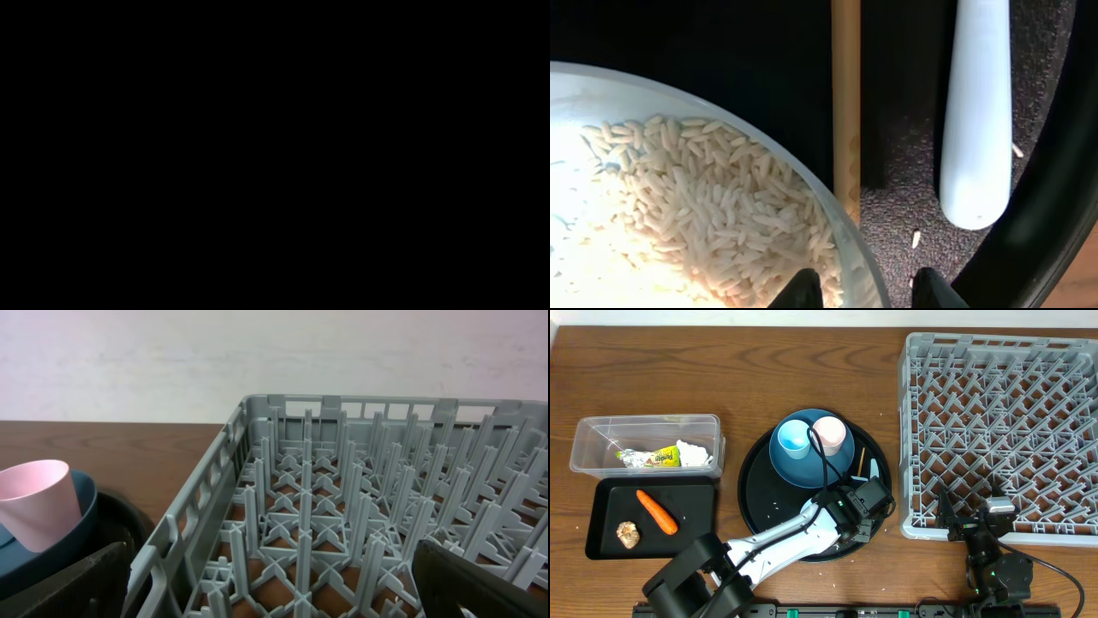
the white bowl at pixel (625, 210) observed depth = 10.9 cm.
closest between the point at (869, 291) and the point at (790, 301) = The point at (790, 301).
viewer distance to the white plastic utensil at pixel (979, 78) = 10.1 cm.
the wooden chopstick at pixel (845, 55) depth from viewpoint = 10.5 cm.
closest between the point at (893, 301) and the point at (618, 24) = The point at (618, 24).
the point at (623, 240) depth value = 11.1 cm.
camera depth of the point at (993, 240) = 12.2 cm.
